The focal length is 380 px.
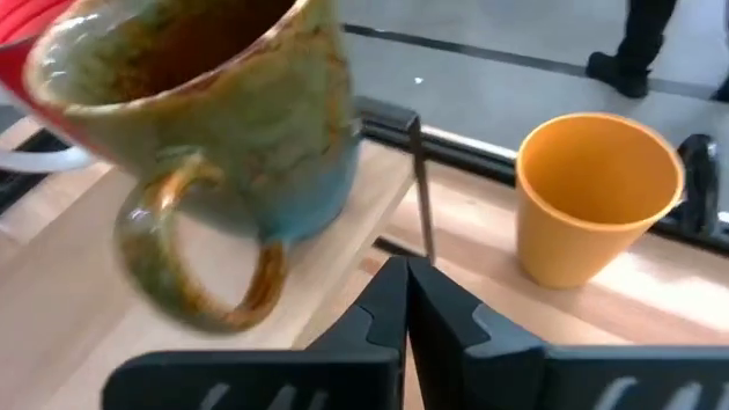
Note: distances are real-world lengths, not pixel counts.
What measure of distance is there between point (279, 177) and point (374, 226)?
7.5 centimetres

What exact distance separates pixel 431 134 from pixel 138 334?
0.321 metres

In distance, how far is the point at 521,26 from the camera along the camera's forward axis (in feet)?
6.257

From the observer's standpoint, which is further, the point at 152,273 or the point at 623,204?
the point at 623,204

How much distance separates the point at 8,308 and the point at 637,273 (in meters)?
0.427

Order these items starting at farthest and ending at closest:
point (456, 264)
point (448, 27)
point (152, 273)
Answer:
1. point (448, 27)
2. point (456, 264)
3. point (152, 273)

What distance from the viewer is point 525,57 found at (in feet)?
5.764

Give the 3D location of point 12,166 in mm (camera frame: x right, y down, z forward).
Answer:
(-191, -21, 206)

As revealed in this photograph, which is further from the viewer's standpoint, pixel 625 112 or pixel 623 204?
pixel 625 112

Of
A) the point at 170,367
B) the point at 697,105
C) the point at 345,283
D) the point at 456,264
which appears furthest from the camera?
the point at 697,105

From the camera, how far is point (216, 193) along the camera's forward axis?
0.126m

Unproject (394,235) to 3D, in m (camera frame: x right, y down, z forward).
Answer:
(0.029, 0.029, 0.359)

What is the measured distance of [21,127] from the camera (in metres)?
0.610

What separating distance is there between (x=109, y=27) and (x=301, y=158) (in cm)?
9.6

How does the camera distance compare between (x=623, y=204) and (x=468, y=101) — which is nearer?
(x=623, y=204)

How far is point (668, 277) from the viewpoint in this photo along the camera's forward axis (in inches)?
11.18

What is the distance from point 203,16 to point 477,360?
18.0 cm

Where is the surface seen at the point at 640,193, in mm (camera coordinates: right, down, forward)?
(171, -7, 226)

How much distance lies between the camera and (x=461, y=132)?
1.559 meters

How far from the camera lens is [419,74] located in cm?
186.4

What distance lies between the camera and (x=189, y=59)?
0.174 meters

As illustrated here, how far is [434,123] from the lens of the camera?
1.631 metres

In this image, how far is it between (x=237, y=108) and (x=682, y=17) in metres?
2.320
